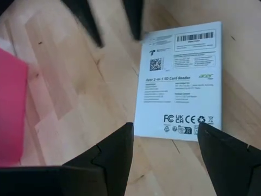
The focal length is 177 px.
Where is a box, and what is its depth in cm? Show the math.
Pixel: (179, 81)
Edge pixels: (178, 27), (178, 139)
Size in pixels = 139 − 27 = 112 px
Physical size ≈ 11.3 cm
Distance from the camera = focal length × physical size / size in pixels = 177 × 11.3 / 112 = 17.9 cm
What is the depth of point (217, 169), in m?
0.08
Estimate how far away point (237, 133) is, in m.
0.15
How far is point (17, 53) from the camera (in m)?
0.31
